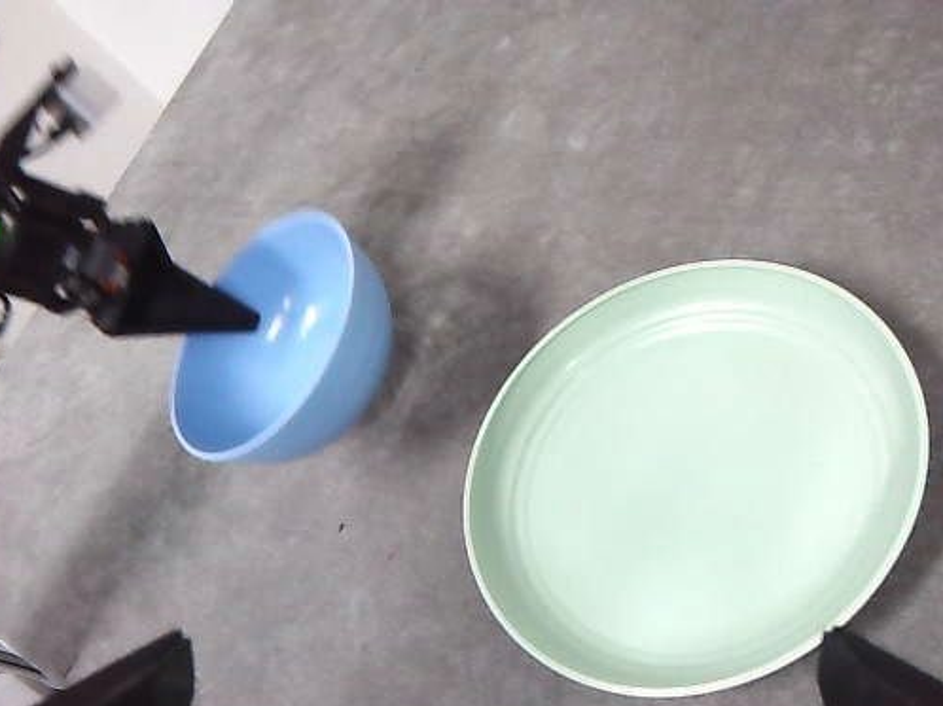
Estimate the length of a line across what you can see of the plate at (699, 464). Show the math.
Physical size ~ 19.4 cm
Edges: (508, 632), (883, 323)
Size in pixels = sqrt((883 - 508)**2 + (632 - 323)**2) = 486 px
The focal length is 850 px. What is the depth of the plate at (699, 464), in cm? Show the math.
Depth = focal length * physical size / size in pixels = 850 * 19.4 / 486 = 33.9 cm
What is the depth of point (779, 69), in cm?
45.6
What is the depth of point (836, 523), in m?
0.333
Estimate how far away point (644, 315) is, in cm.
40.4
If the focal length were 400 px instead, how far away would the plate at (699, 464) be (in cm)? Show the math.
Depth = focal length * physical size / size in pixels = 400 * 19.4 / 486 = 16.0 cm
